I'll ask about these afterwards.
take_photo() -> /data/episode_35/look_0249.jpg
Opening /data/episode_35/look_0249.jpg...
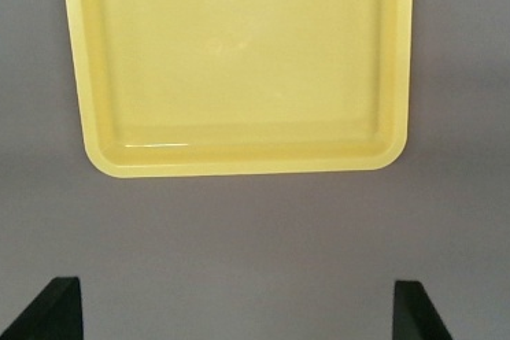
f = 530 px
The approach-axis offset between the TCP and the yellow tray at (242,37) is 39.2 cm.
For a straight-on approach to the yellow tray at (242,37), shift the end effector 2.3 cm left and 8.0 cm up.
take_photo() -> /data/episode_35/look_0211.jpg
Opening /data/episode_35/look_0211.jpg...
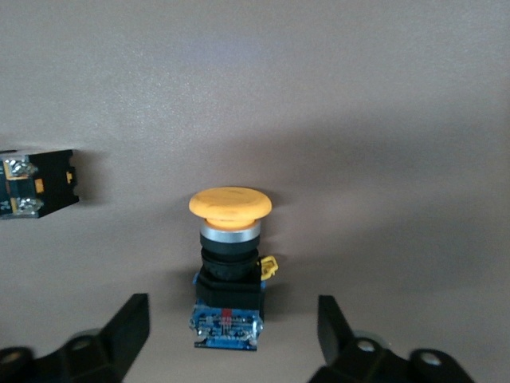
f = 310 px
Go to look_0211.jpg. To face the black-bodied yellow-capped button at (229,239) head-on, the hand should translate 0.2 cm left and 4.1 cm up.
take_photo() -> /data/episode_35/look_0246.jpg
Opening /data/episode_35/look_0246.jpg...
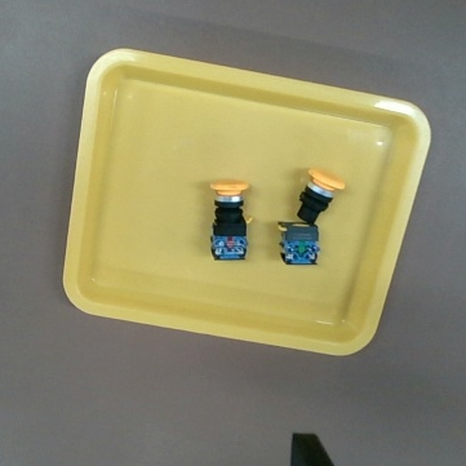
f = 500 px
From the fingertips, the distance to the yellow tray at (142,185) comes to 38.2 cm.
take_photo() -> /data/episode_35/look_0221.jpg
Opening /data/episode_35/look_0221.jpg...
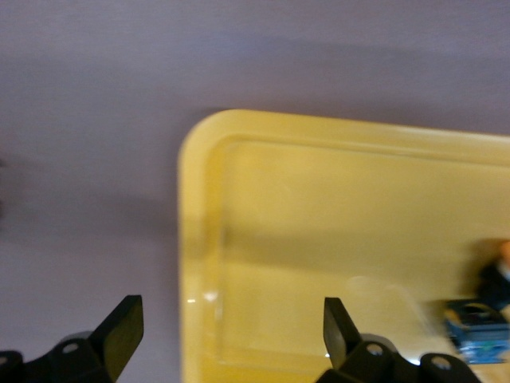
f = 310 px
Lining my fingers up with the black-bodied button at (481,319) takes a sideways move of 18.1 cm right.
